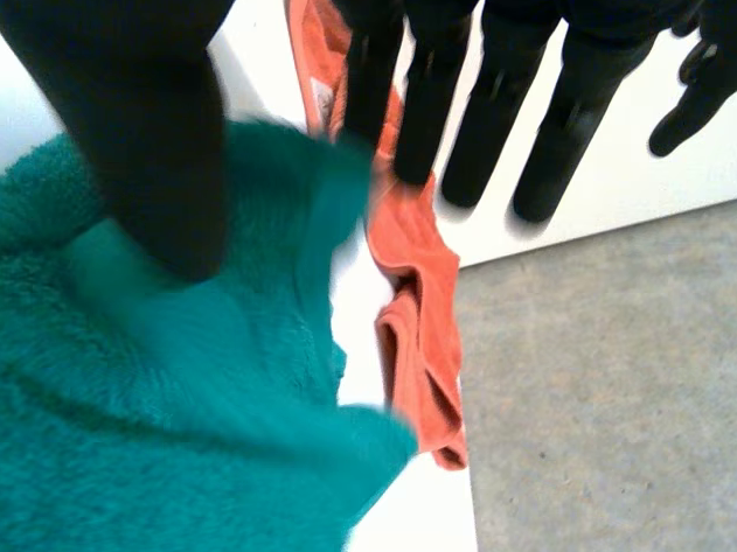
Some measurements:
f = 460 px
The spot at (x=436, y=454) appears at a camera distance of 18 in.
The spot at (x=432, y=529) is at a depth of 16 in.
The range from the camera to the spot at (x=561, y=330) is 28 in.
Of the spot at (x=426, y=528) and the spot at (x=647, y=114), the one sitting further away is the spot at (x=647, y=114).
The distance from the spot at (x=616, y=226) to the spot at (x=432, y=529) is 24 in.
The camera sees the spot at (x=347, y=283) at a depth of 14 in.
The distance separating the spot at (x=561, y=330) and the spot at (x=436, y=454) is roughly 14 in.
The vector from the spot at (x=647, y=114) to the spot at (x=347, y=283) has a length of 23 in.
